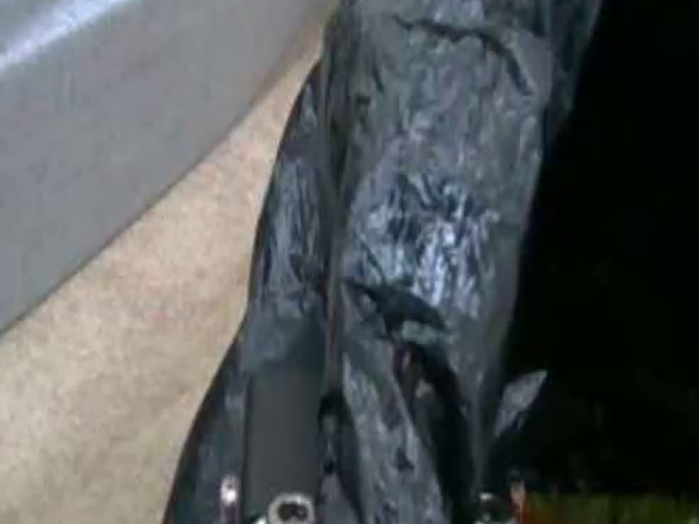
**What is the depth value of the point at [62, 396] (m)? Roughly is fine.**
Approximately 0.49 m.

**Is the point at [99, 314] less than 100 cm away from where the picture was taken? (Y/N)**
Y

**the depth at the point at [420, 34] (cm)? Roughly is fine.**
Depth: 12 cm.

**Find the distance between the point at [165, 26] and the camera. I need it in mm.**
About 525 mm from the camera.

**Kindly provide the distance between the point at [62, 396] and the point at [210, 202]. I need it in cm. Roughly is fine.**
Approximately 21 cm.

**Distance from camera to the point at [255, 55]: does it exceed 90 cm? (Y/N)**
N

